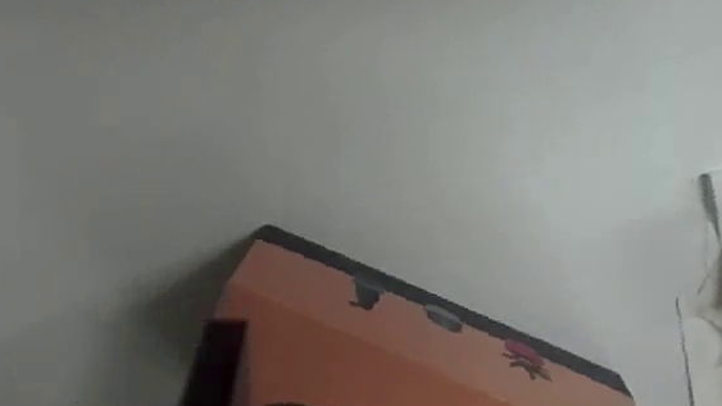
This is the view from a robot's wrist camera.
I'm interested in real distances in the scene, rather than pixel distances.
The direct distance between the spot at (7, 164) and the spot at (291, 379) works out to 24 centimetres.
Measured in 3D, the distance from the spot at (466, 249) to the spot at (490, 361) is 9 centimetres.
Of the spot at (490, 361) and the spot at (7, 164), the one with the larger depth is the spot at (7, 164).
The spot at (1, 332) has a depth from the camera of 59 centimetres.
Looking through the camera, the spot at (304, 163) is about 56 centimetres away.
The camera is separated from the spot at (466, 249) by 56 centimetres.
